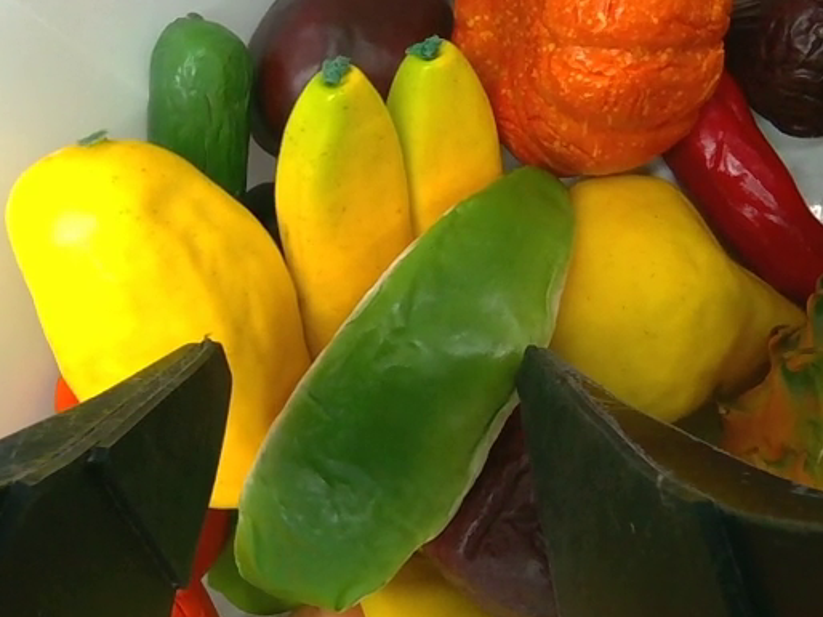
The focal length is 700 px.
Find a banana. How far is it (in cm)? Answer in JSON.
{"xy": [437, 100], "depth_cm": 16.8}
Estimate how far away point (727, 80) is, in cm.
19.4
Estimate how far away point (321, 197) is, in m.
0.167
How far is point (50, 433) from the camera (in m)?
0.094
